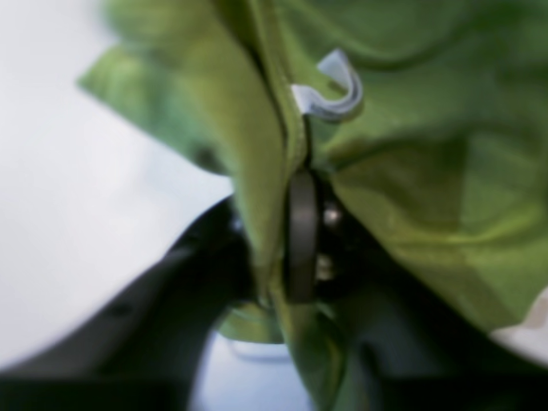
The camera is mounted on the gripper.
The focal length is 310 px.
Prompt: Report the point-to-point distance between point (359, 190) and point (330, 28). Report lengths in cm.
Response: 5.9 centimeters

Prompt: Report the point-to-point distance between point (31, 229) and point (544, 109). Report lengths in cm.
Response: 21.7 centimeters

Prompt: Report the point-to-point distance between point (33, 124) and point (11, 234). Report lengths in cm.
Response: 5.3 centimeters

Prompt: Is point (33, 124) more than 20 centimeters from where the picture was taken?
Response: No

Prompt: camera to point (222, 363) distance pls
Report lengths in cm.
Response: 15.0 centimeters

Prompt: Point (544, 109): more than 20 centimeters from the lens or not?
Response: No

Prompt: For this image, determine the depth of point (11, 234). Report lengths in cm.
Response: 14.4 centimeters

